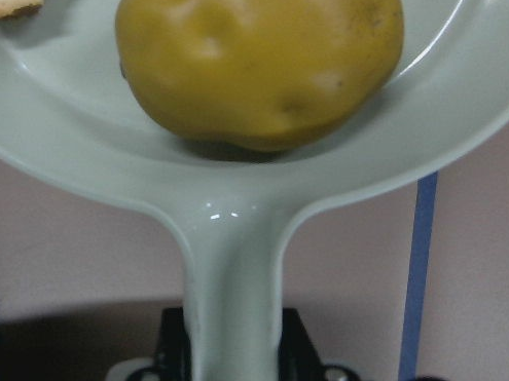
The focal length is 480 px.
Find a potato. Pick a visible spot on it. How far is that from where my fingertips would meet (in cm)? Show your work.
Where the fingertips would meet: pixel (230, 339), depth: about 16.0 cm
Potato: pixel (260, 38), depth: about 13.1 cm
Forward = object depth - fingertip depth = 13.1 - 16.0 = -2.9 cm
Right of the fingertips: about 0.6 cm
Down from the fingertips: about -9.3 cm
Distance = sqrt(forward^2 + right^2 + down^2) = sqrt((-2.9)^2 + 0.6^2 + (-9.3)^2) = 9.8 cm
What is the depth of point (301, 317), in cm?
26.9
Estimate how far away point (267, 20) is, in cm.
13.0
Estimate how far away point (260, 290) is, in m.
0.135
